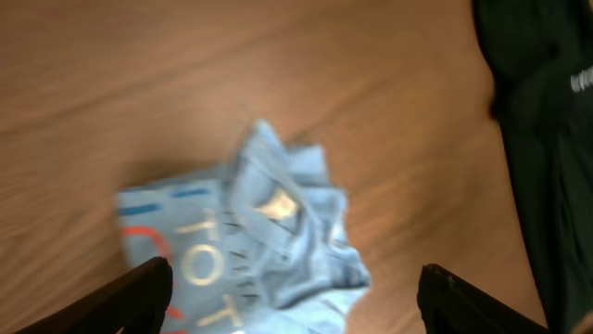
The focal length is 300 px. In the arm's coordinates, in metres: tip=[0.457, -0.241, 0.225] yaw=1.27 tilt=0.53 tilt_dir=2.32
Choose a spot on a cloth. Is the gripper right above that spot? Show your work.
Cloth: at (242, 222)
Where the gripper would land: (234, 198)
Error right in the picture ≈ 0.008 m
Error up in the picture ≈ -0.025 m
Picture right, in the arm's axes = (cos(yaw), sin(yaw)) = (cos(1.27), sin(1.27)) = (0.296, 0.955)
Picture up, in the arm's axes = (-sin(yaw), cos(yaw)) = (-0.955, 0.296)
Move = error right × picture right + error up × picture up = 0.008 × (0.296, 0.955) + (-0.025) × (-0.955, 0.296) = (0.026, 0.000) m
Target = tip + move = (0.457, -0.241) + (0.026, 0.000) = (0.483, -0.241) m
Length of the move = √(0.026² + 0.000²) = 0.026 m
Lined up (within 0.02 m)? 0.026 ≥ 0.02, so no
